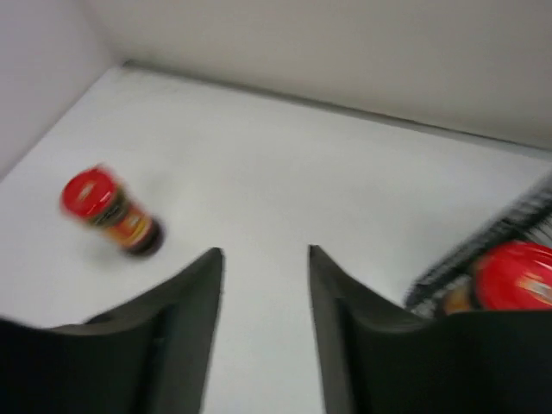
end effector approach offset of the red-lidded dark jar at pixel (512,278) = 0.023 meters
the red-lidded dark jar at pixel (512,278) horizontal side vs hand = Right
